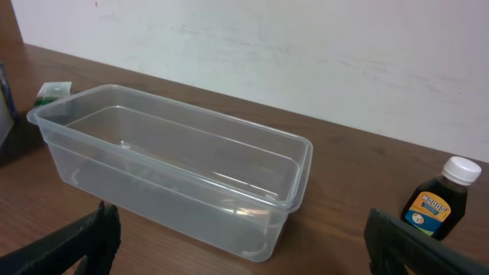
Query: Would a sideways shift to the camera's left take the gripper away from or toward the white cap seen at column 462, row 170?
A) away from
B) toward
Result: A
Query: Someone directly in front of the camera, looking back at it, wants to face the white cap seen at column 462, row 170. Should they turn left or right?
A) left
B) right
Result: A
